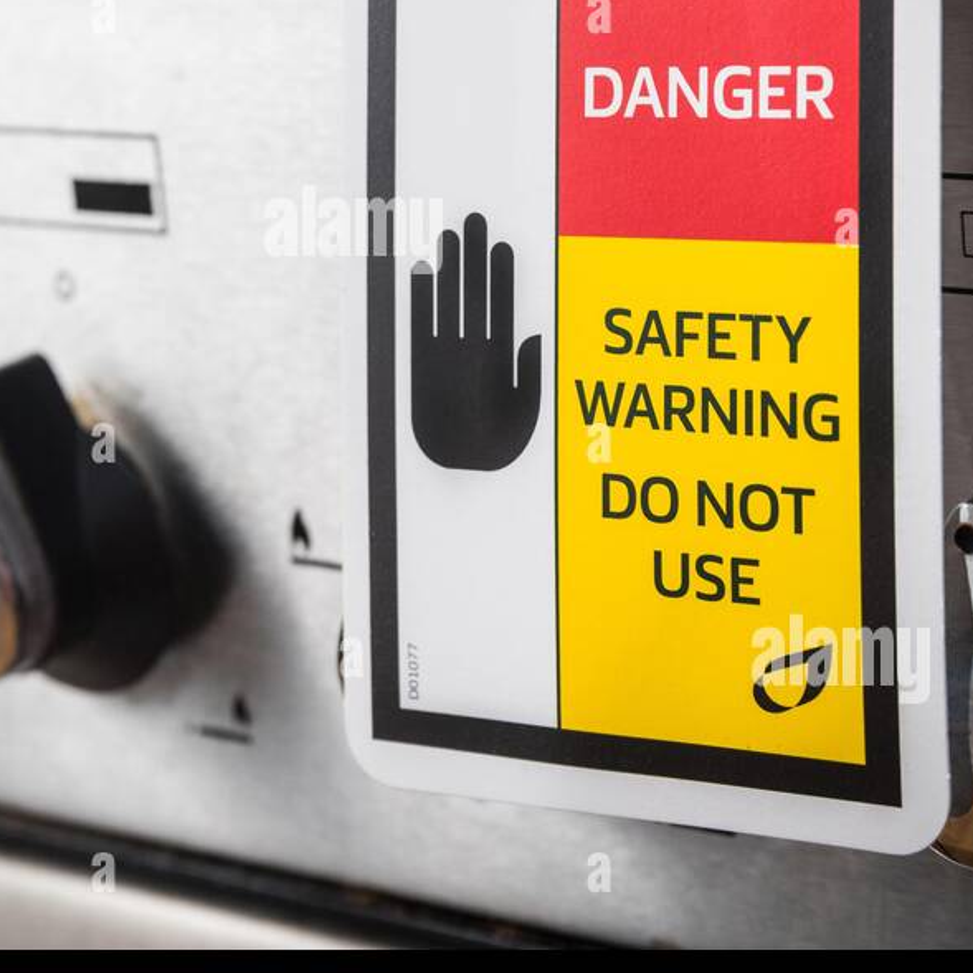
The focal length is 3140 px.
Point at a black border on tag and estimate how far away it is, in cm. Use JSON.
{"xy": [876, 346], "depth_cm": 39.2}
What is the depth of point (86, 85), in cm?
47.6
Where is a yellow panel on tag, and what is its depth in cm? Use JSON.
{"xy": [711, 494], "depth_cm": 40.7}
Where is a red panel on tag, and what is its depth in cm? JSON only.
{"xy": [711, 94], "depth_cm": 40.4}
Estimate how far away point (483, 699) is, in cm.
42.3
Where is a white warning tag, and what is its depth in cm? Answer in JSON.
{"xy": [654, 261], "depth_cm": 40.8}
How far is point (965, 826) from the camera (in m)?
0.40
